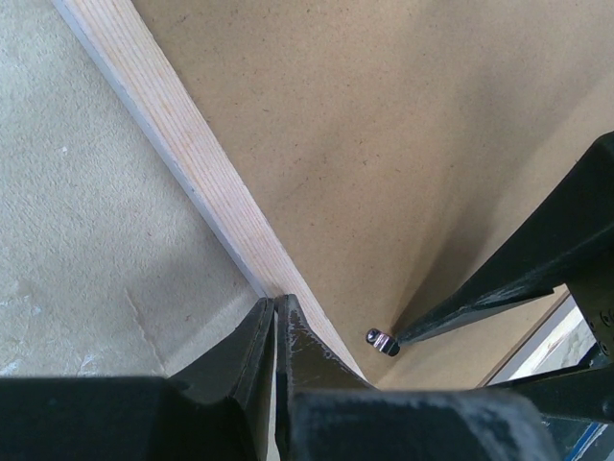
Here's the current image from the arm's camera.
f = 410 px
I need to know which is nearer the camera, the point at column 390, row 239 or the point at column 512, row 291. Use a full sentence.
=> Of the point at column 390, row 239 and the point at column 512, row 291, the one in front from the camera's view is the point at column 512, row 291.
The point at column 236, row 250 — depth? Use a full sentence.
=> From where the picture was taken, the point at column 236, row 250 is about 14.0 cm away.
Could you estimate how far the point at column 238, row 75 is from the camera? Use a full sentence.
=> The point at column 238, row 75 has a depth from the camera of 13.5 cm.
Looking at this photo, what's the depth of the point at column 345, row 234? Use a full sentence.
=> From the viewpoint of this photo, the point at column 345, row 234 is 16.9 cm away.
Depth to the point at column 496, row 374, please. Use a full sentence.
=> From the lens, the point at column 496, row 374 is about 24.1 cm away.
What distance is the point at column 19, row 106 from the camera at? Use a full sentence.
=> The range from the camera to the point at column 19, row 106 is 11.5 cm.
